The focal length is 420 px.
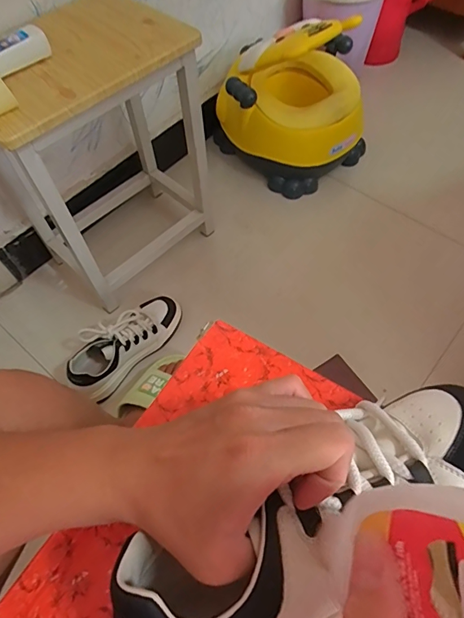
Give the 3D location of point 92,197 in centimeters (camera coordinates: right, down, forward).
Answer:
(-31.5, -25.3, 94.7)

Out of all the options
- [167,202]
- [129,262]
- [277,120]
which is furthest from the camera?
[167,202]

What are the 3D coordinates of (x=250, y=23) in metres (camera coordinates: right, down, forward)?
(0.047, -0.708, 1.042)

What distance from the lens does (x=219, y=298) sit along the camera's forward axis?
1.064m

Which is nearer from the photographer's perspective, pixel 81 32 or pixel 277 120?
pixel 81 32

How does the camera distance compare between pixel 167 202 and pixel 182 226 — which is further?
pixel 167 202

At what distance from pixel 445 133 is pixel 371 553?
1.290 m

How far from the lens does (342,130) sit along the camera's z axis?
946mm

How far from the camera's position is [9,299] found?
944 mm

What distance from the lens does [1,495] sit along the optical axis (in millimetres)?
213

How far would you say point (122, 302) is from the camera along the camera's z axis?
897 mm

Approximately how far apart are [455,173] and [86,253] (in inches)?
37.11

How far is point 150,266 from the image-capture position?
899mm

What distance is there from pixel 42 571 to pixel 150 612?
14.2cm

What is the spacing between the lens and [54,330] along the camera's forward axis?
0.984 meters

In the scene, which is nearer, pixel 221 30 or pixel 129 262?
pixel 129 262

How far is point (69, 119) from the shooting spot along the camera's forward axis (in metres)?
0.546

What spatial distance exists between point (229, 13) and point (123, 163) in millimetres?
426

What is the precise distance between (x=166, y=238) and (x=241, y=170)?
0.349 meters

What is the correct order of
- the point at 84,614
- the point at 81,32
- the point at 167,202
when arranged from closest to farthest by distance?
the point at 84,614 < the point at 81,32 < the point at 167,202

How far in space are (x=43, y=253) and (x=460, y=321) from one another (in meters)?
0.898

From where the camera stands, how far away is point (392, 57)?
1.322 m

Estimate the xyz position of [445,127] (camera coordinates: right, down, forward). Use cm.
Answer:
(59.4, -50.7, 117.1)
